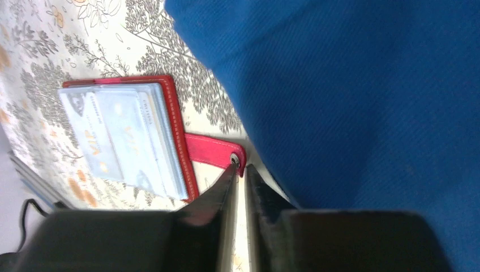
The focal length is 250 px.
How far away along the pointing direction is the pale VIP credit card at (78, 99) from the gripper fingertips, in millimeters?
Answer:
approx. 82 millimeters
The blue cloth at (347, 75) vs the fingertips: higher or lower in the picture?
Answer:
higher
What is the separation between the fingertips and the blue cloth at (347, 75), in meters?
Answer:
approx. 0.089 meters
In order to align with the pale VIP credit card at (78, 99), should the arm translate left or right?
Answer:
left
